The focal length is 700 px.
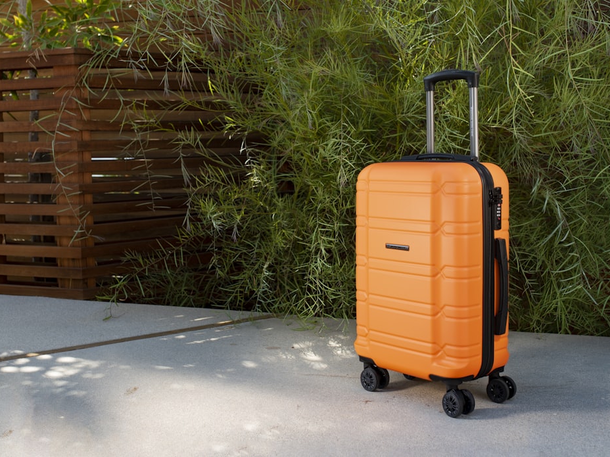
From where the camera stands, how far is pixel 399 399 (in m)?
2.51

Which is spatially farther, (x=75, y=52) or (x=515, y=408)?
(x=75, y=52)

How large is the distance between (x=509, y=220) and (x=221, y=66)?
62.8 inches

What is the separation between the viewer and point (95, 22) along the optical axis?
185 inches

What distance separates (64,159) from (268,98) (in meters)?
1.44

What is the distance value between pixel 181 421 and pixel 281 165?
5.72ft

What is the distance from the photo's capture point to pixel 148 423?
232 centimetres

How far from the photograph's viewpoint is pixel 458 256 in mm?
2246

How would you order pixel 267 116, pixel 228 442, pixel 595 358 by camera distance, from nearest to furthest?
pixel 228 442, pixel 595 358, pixel 267 116

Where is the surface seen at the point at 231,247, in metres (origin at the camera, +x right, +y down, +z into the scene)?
(-0.39, 0.10, 3.75)

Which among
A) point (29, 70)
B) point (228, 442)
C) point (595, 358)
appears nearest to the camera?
point (228, 442)

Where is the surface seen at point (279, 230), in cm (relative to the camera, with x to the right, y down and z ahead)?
(-13, 1, 350)

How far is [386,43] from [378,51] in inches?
5.8

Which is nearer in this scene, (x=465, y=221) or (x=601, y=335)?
(x=465, y=221)

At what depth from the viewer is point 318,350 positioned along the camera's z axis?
3107 mm

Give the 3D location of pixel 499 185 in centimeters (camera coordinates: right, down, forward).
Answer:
(65, -14, 234)

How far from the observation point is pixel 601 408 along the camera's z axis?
7.84ft

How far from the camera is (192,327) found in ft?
11.5

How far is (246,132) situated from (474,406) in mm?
1830

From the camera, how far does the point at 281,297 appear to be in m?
3.64

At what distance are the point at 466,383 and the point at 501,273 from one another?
1.79ft

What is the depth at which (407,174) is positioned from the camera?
2337 mm
